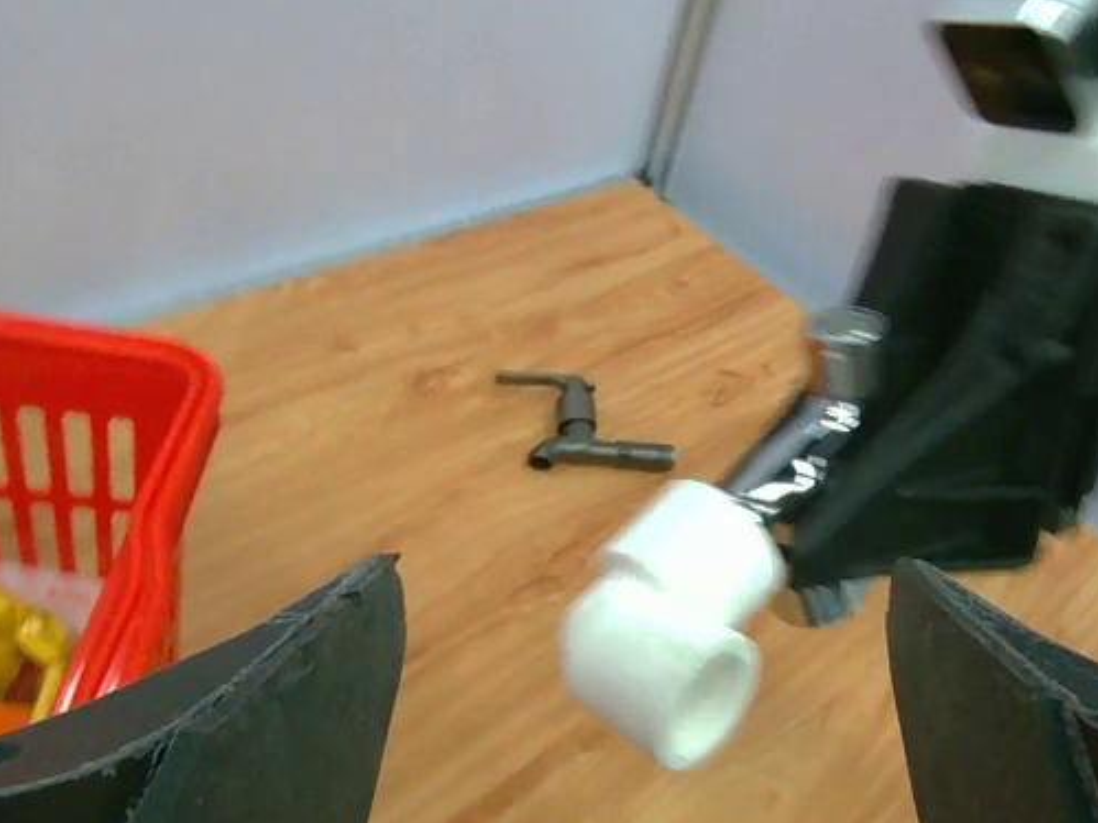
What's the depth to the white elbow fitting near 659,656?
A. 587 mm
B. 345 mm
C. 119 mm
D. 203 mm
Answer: D
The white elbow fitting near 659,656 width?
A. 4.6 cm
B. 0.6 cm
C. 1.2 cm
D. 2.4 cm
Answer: A
